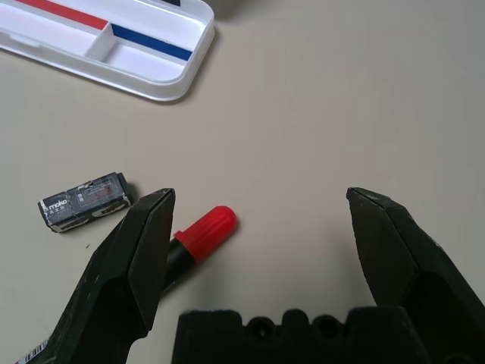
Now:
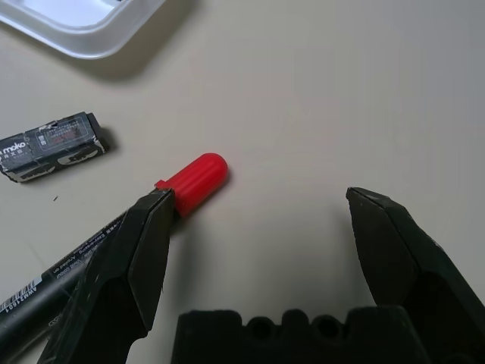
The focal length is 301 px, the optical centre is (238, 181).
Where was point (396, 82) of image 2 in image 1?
[385, 137]
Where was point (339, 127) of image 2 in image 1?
[334, 179]
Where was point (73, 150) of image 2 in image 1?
[105, 205]
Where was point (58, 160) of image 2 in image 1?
[92, 213]
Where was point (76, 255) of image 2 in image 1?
hidden
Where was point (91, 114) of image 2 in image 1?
[120, 173]
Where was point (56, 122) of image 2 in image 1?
[92, 182]
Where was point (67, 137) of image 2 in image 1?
[101, 194]
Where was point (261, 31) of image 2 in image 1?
[265, 96]
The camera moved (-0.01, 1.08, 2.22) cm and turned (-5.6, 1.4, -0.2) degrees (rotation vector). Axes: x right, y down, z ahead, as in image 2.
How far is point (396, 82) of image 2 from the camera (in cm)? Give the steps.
Match in image 1: (385, 137)
Lens distortion: small
With the camera's turn undone = (385, 137) rotated by (5.6, -1.4, 0.2) degrees = (379, 108)
Parallax in y = 108 - 82 = 26 px
Pixels from centre = 108 - 181 = -73 px
Depth = (focal length * move down - pixels from centre * move ahead) / parallax = (301 * 1.08 - (-73) * 2.22) / 26 = (325.08 - (-162.06)) / 26 = 487.14 / 26 = 18.7 cm
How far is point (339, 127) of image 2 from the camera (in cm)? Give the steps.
Match in image 1: (334, 179)
Lens distortion: small
With the camera's turn undone = (334, 179) rotated by (5.6, -1.4, 0.2) degrees = (327, 150)
Parallax in y = 150 - 127 = 23 px
Pixels from centre = 150 - 181 = -31 px
Depth = (focal length * move down - pixels from centre * move ahead) / parallax = (301 * 1.08 - (-31) * 2.22) / 23 = (325.08 - (-68.82)) / 23 = 393.9 / 23 = 17.1 cm
